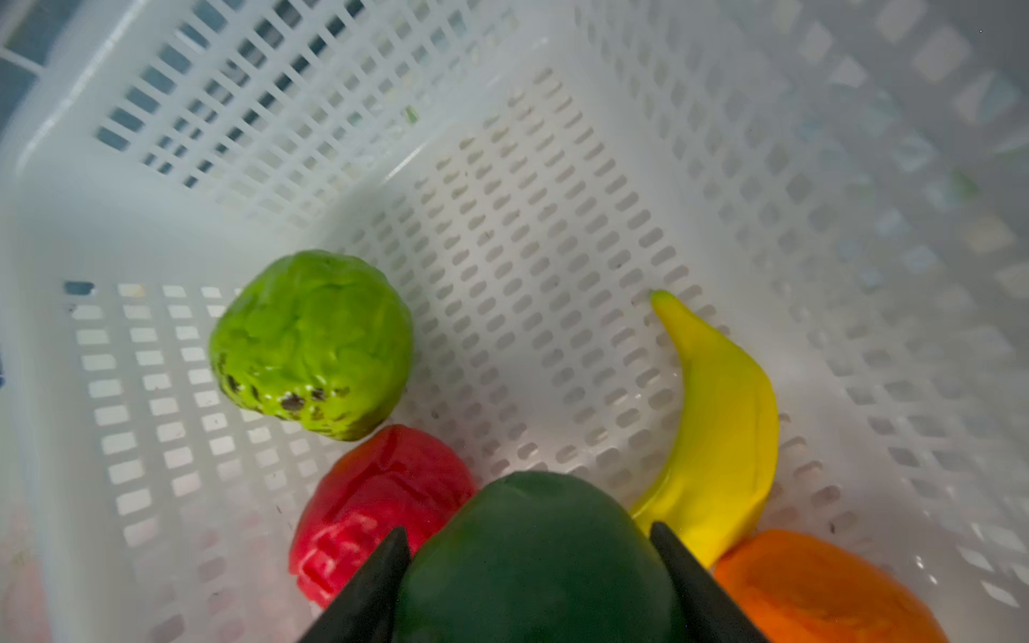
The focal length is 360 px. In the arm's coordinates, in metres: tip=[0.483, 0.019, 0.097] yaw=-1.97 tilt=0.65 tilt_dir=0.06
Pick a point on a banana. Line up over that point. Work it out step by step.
Banana: at (717, 434)
Going straight down, the gripper lands at: (520, 538)
Offset right in the picture ≈ 0.055 m
Offset up in the picture ≈ 0.021 m
Picture right, in the arm's axes = (cos(yaw), sin(yaw)) = (cos(-1.97), sin(-1.97)) = (-0.389, -0.921)
Picture up, in the arm's axes = (-sin(yaw), cos(yaw)) = (0.921, -0.389)
Move = offset right × picture right + offset up × picture up = 0.055 × (-0.389, -0.921) + 0.021 × (0.921, -0.389) = (-0.002, -0.059) m
New position = tip + move = (0.483, 0.019) + (-0.002, -0.059) = (0.481, -0.040) m
Length of the move = √((-0.002)² + (-0.059)²) = 0.059 m
Lined up to begin with (within 0.02 m)? 0.059 ≥ 0.02, so no
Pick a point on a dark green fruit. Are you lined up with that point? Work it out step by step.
Dark green fruit: at (535, 567)
Going straight down, the gripper lands at: (520, 538)
Offset right in the picture ≈ 0.012 m
Offset up in the picture ≈ 0.007 m (as if seen from straight overhead; perspective puts the point's pixel below the landing spot)
Picture right, in the arm's axes = (cos(yaw), sin(yaw)) = (cos(-1.97), sin(-1.97)) = (-0.389, -0.921)
Picture up, in the arm's axes = (-sin(yaw), cos(yaw)) = (0.921, -0.389)
Move = offset right × picture right + offset up × picture up = 0.012 × (-0.389, -0.921) + 0.007 × (0.921, -0.389) = (0.002, -0.014) m
New position = tip + move = (0.483, 0.019) + (0.002, -0.014) = (0.485, 0.005) m
Length of the move = √(0.002² + (-0.014)²) = 0.014 m
Lined up (within 0.02 m)? 0.014 < 0.02, so yes
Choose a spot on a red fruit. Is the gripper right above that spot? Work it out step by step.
Red fruit: at (378, 502)
Going straight down, the gripper lands at: (520, 538)
Offset right in the picture ≈ -0.054 m
Offset up in the picture ≈ 0.000 m
Picture right, in the arm's axes = (cos(yaw), sin(yaw)) = (cos(-1.97), sin(-1.97)) = (-0.389, -0.921)
Picture up, in the arm's axes = (-sin(yaw), cos(yaw)) = (0.921, -0.389)
Move = offset right × picture right + offset up × picture up = -0.054 × (-0.389, -0.921) + 0.000 × (0.921, -0.389) = (0.021, 0.050) m
New position = tip + move = (0.483, 0.019) + (0.021, 0.050) = (0.504, 0.069) m
Length of the move = √(0.021² + 0.050²) = 0.054 m
Lined up (within 0.02 m)? 0.054 ≥ 0.02, so no
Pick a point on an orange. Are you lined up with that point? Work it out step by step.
Orange: at (824, 589)
Going straight down, the gripper lands at: (520, 538)
Offset right in the picture ≈ 0.078 m
Offset up in the picture ≈ -0.016 m
Picture right, in the arm's axes = (cos(yaw), sin(yaw)) = (cos(-1.97), sin(-1.97)) = (-0.389, -0.921)
Picture up, in the arm's axes = (-sin(yaw), cos(yaw)) = (0.921, -0.389)
Move = offset right × picture right + offset up × picture up = 0.078 × (-0.389, -0.921) + (-0.016) × (0.921, -0.389) = (-0.045, -0.066) m
New position = tip + move = (0.483, 0.019) + (-0.045, -0.066) = (0.438, -0.047) m
Length of the move = √((-0.045)² + (-0.066)²) = 0.080 m
Lined up (within 0.02 m)? 0.080 ≥ 0.02, so no
